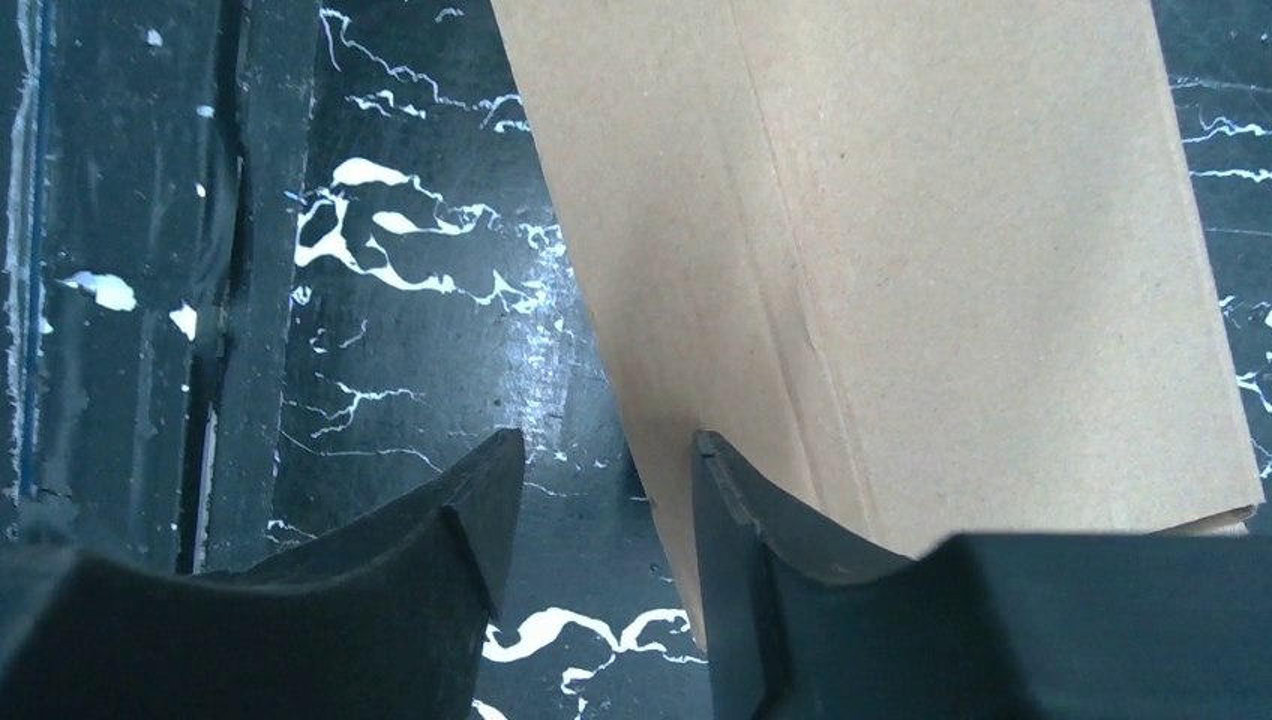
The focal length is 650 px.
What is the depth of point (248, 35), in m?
0.223
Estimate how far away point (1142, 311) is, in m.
0.166
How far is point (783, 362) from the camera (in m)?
0.164
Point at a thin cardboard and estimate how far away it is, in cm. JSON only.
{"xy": [867, 180], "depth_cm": 16.0}
